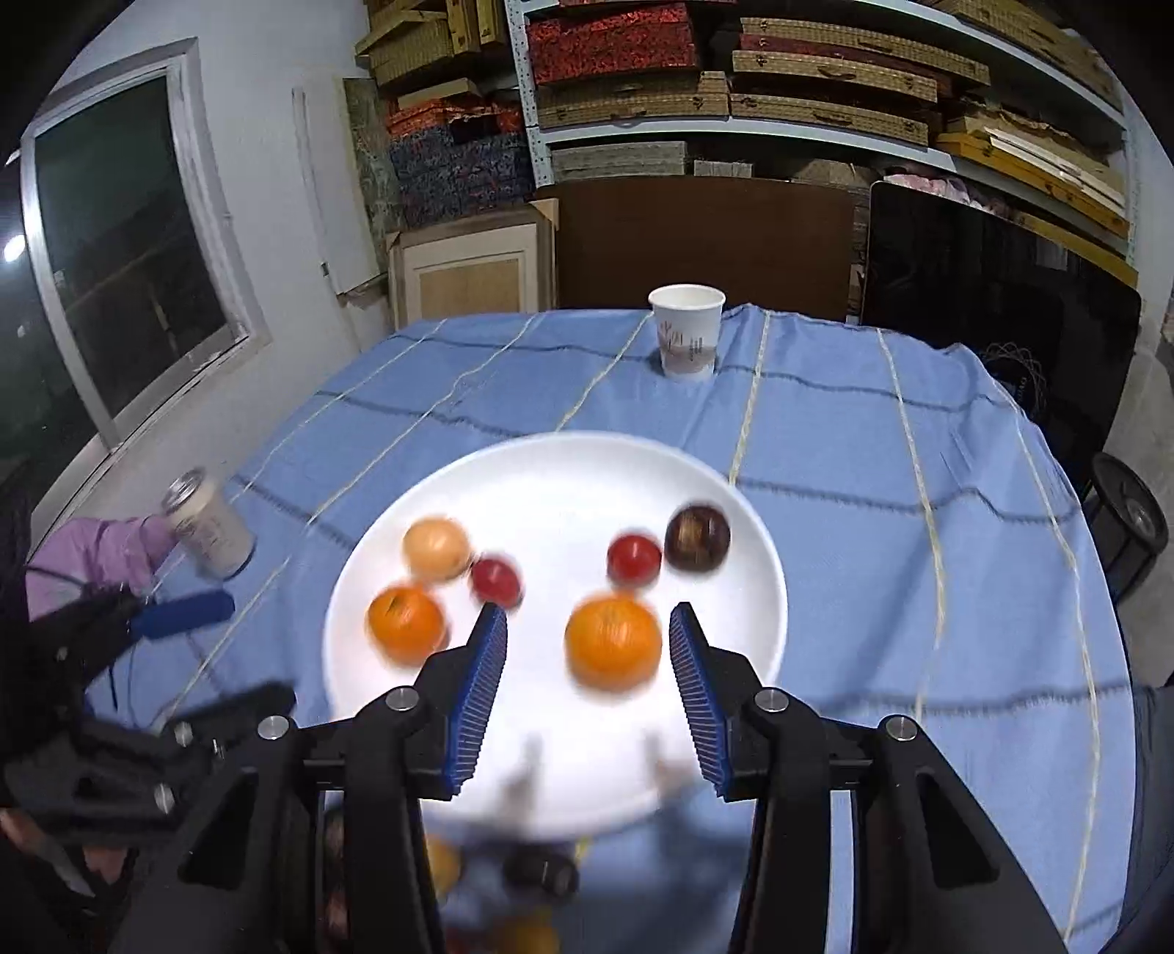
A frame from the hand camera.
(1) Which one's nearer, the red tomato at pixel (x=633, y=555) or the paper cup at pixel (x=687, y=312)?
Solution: the red tomato
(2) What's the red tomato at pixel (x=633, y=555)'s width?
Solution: about 30 millimeters
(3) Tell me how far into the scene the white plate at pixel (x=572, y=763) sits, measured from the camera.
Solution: about 190 millimeters
